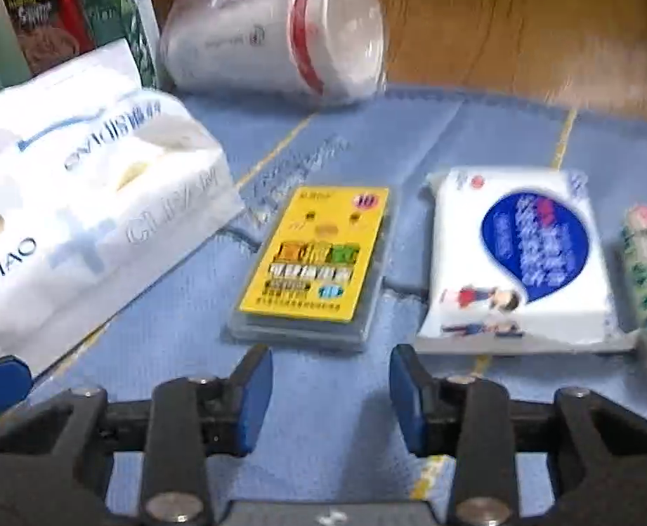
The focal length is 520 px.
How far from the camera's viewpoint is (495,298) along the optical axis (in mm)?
176

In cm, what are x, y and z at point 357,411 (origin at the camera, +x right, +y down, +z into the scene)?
(1.1, 4.9, 16.9)

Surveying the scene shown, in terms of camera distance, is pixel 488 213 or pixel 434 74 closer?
pixel 488 213

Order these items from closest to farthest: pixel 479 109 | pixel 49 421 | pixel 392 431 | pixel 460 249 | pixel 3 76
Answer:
pixel 49 421 → pixel 392 431 → pixel 460 249 → pixel 479 109 → pixel 3 76

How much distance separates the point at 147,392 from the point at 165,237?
0.072 m

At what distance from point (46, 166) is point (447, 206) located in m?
0.170

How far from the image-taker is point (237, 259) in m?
0.229

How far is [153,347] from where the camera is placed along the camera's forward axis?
0.202 metres

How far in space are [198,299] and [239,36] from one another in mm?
202

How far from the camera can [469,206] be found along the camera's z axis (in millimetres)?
211

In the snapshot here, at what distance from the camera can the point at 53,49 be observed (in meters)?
0.379

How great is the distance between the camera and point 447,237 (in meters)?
0.202

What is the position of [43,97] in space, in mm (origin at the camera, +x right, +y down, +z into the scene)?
(-124, -72, 200)

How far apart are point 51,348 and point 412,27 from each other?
0.323 meters

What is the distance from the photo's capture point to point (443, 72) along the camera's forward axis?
13.22 inches

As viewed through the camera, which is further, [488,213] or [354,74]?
[354,74]

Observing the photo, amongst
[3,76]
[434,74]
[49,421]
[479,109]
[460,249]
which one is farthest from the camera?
[3,76]

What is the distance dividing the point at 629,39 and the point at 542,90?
80mm

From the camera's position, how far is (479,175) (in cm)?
22.4

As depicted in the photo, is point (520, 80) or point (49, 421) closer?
point (49, 421)

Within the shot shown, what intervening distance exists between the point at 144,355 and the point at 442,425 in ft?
0.472

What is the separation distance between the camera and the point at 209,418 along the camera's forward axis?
0.296 feet

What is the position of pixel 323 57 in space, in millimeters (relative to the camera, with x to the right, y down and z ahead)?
(0, -126, 304)
